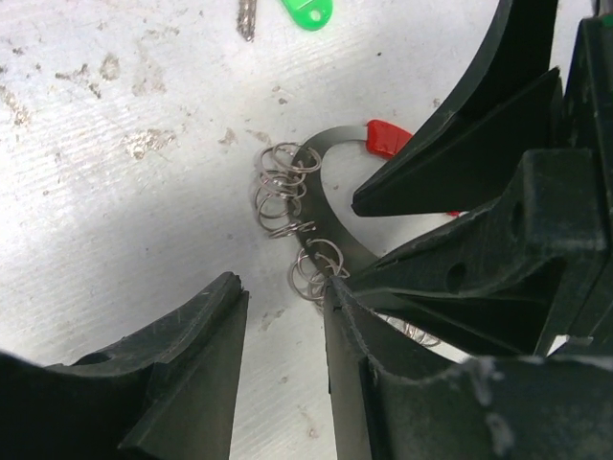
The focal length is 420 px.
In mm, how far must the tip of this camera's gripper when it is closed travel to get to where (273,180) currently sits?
66

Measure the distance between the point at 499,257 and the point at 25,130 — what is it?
17.0cm

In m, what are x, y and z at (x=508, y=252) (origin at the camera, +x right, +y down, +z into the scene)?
(0.042, 0.005, 0.088)

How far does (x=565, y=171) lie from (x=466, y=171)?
88 millimetres

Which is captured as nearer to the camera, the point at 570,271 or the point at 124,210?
the point at 570,271

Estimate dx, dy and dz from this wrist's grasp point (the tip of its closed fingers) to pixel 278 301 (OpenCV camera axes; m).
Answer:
(-0.005, 0.017, 0.056)

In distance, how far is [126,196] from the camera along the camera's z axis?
0.173 meters

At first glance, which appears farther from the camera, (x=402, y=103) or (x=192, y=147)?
(x=402, y=103)

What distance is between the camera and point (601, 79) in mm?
84

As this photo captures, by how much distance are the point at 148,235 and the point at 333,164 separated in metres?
0.096

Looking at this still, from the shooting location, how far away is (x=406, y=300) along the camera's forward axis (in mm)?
156

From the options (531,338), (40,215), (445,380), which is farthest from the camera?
(40,215)

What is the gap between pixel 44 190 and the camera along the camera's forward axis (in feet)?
0.525

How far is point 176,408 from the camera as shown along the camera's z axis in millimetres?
69

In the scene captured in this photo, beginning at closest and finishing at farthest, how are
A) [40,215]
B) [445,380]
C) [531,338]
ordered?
1. [445,380]
2. [531,338]
3. [40,215]

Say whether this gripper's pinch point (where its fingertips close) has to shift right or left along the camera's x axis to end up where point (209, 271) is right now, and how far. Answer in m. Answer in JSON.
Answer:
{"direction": "left", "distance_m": 0.036}

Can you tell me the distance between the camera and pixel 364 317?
10.0 centimetres

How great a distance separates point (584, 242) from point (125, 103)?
16.7 cm

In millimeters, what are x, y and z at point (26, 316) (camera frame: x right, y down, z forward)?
(-111, 34, 160)

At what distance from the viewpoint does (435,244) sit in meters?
0.128

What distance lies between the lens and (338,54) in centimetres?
21.0

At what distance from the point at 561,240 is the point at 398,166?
0.102m

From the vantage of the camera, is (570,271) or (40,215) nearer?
(570,271)

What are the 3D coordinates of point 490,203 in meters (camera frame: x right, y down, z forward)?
(0.046, -0.007, 0.104)

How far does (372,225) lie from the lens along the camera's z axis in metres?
0.225

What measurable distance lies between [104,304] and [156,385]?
0.421ft

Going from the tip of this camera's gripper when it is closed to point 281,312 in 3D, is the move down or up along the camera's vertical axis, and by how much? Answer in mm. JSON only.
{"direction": "down", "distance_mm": 23}
